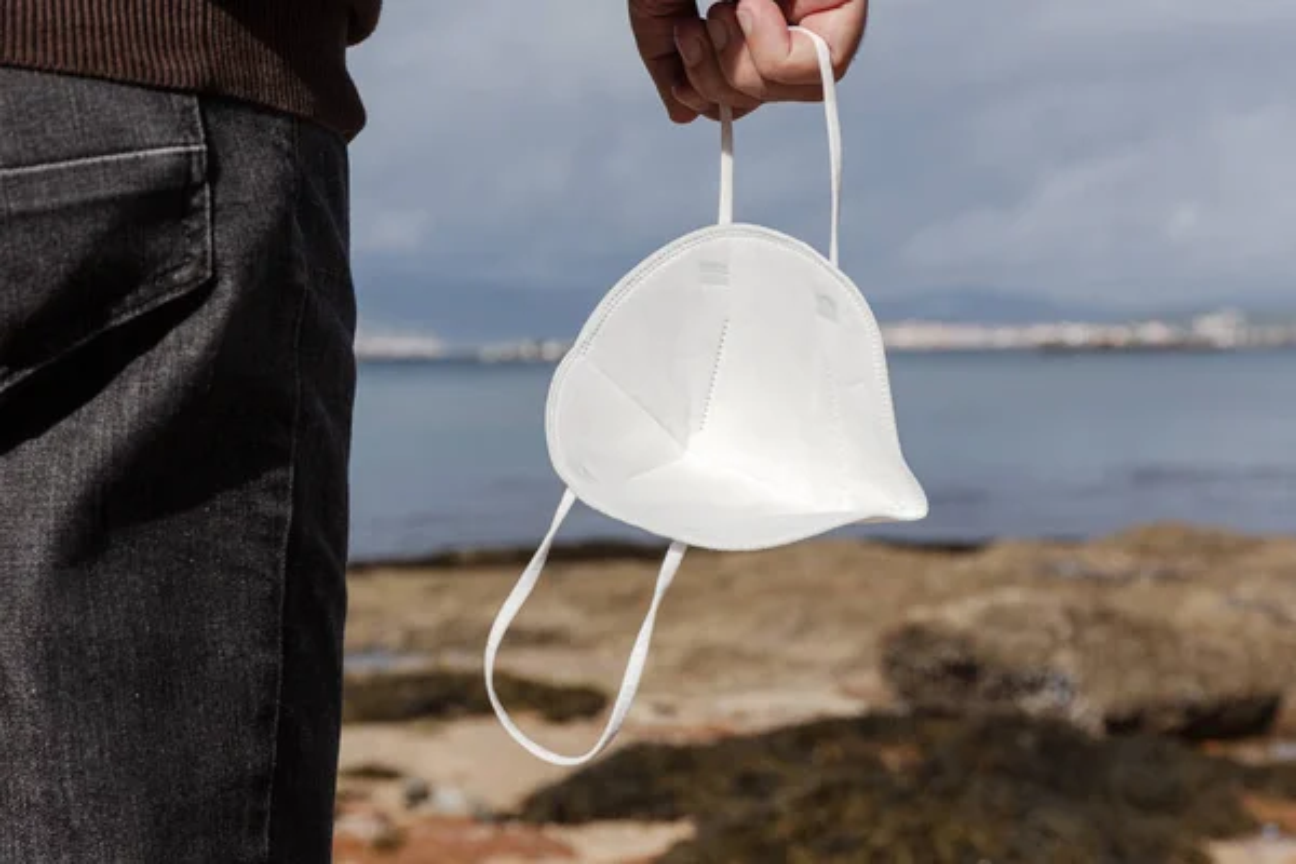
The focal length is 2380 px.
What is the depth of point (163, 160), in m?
0.786
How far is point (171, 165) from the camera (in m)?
0.788
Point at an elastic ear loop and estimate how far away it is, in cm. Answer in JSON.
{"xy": [631, 664], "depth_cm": 88.6}
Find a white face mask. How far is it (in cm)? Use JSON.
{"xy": [720, 405], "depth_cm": 97.5}
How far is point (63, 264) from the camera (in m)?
0.776
